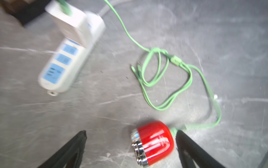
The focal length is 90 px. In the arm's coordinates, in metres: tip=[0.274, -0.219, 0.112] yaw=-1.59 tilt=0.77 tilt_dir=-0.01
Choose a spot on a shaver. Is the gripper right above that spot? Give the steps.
Shaver: at (153, 141)
Spot straight below the gripper: (131, 124)
Gap right in the image ≈ 0.034 m
Gap up in the image ≈ -0.019 m
Image right, in the arm's axes = (cos(yaw), sin(yaw)) = (cos(-1.59), sin(-1.59)) = (-0.019, -1.000)
Image up, in the arm's axes = (-sin(yaw), cos(yaw)) = (1.000, -0.019)
Move = gap right * image right + gap up * image up = 0.034 * (-0.019, -1.000) + (-0.019) * (1.000, -0.019) = (-0.020, -0.034) m
Goal = tip + move = (0.274, -0.219) + (-0.020, -0.034) = (0.254, -0.253) m
Distance to move = sqrt((-0.020)^2 + (-0.034)^2) = 0.039 m
Lined up (within 0.02 m)? 0.039 >= 0.02, so no
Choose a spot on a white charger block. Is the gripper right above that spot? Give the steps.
White charger block: at (69, 21)
Spot straight below the gripper: (131, 124)
Gap right in the image ≈ -0.102 m
Gap up in the image ≈ 0.157 m
Image right, in the arm's axes = (cos(yaw), sin(yaw)) = (cos(-1.59), sin(-1.59)) = (-0.019, -1.000)
Image up, in the arm's axes = (-sin(yaw), cos(yaw)) = (1.000, -0.019)
Move = gap right * image right + gap up * image up = -0.102 * (-0.019, -1.000) + 0.157 * (1.000, -0.019) = (0.159, 0.099) m
Goal = tip + move = (0.274, -0.219) + (0.159, 0.099) = (0.433, -0.120) m
Distance to move = sqrt(0.159^2 + 0.099^2) = 0.187 m
Lined up (within 0.02 m)? 0.187 >= 0.02, so no
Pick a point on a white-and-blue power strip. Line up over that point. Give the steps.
White-and-blue power strip: at (62, 62)
Spot straight below the gripper: (131, 124)
Gap right in the image ≈ -0.145 m
Gap up in the image ≈ 0.116 m
Image right, in the arm's axes = (cos(yaw), sin(yaw)) = (cos(-1.59), sin(-1.59)) = (-0.019, -1.000)
Image up, in the arm's axes = (-sin(yaw), cos(yaw)) = (1.000, -0.019)
Move = gap right * image right + gap up * image up = -0.145 * (-0.019, -1.000) + 0.116 * (1.000, -0.019) = (0.119, 0.143) m
Goal = tip + move = (0.274, -0.219) + (0.119, 0.143) = (0.393, -0.076) m
Distance to move = sqrt(0.119^2 + 0.143^2) = 0.186 m
Lined up before moving (within 0.02 m)? 0.186 >= 0.02, so no
